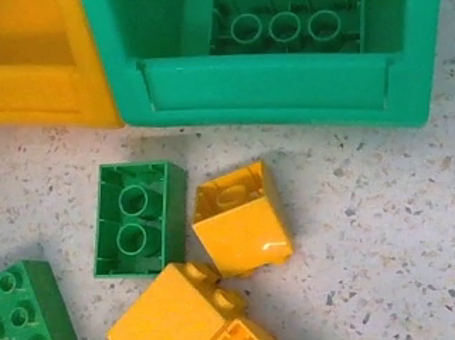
Placing cropped thumbnails of the yellow sloped brick at (240, 216) and the green four-stud brick at (139, 218) side by side in their original left-to-right order, which would be at the left end, the green four-stud brick at (139, 218) or the yellow sloped brick at (240, 216)?
Answer: The green four-stud brick.
Cutting the photo along a vertical line between the green four-stud brick at (139, 218) and the yellow sloped brick at (240, 216), which half, left or right, would the yellow sloped brick at (240, 216) end up in?
Answer: Right.
